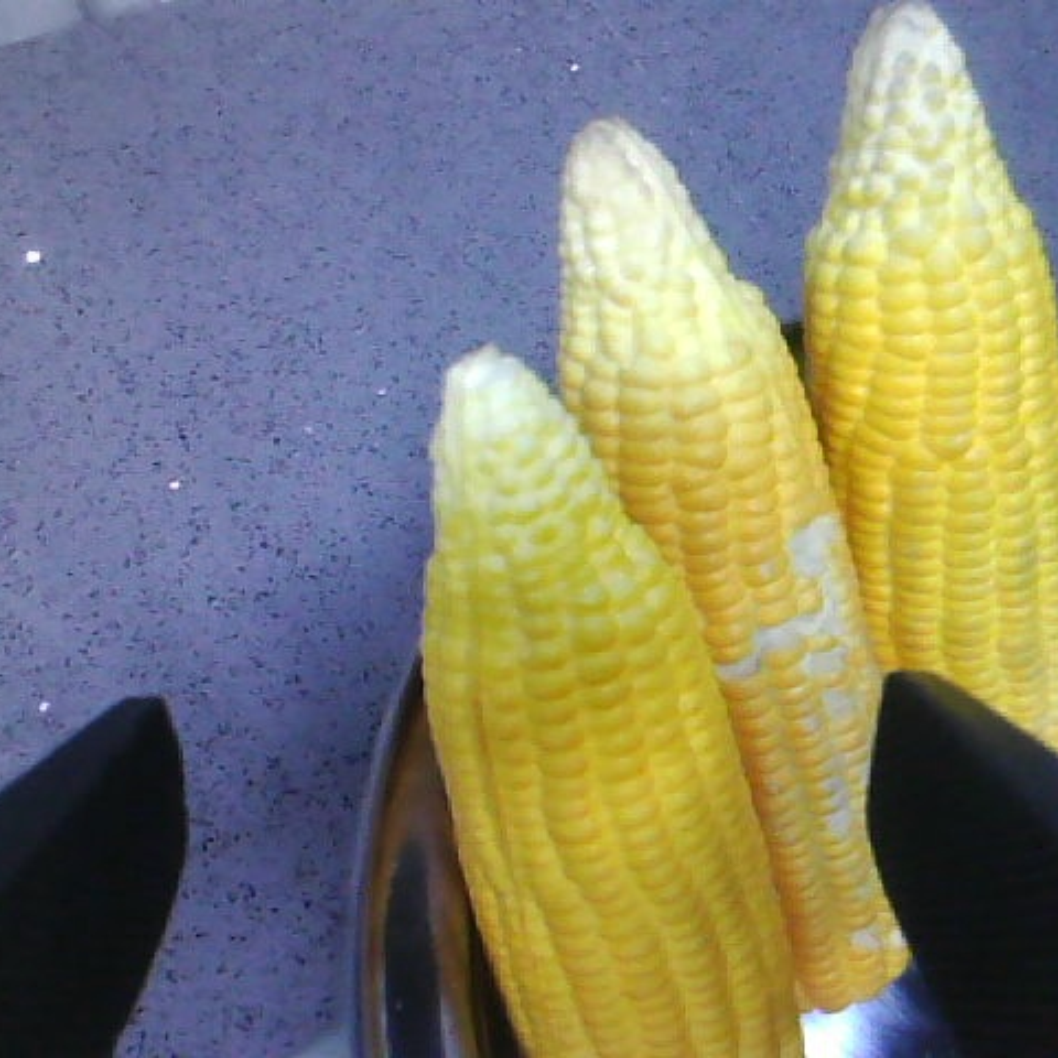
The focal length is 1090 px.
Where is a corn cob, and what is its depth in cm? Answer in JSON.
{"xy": [609, 843], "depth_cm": 15.8}
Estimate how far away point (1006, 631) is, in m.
0.20
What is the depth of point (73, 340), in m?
0.37
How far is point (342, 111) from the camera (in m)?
0.42
